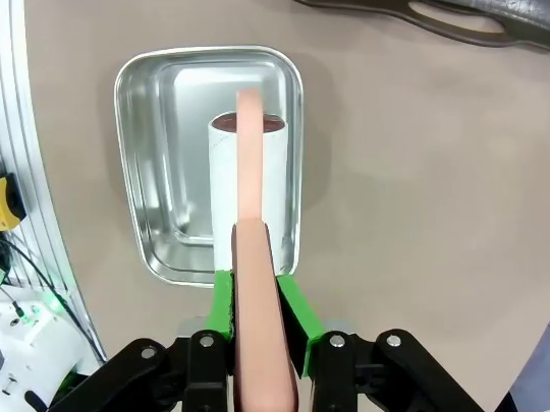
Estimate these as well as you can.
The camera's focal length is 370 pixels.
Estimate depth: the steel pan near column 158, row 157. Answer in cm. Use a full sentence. The steel pan near column 158, row 157 is at a depth of 29.2 cm.
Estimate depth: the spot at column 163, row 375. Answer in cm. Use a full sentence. The spot at column 163, row 375 is at a depth of 9.7 cm.
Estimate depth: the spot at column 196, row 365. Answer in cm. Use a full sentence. The spot at column 196, row 365 is at a depth of 9.6 cm.
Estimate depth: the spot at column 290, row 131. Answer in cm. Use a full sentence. The spot at column 290, row 131 is at a depth of 24.9 cm.
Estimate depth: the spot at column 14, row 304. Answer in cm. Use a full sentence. The spot at column 14, row 304 is at a depth of 53.4 cm.
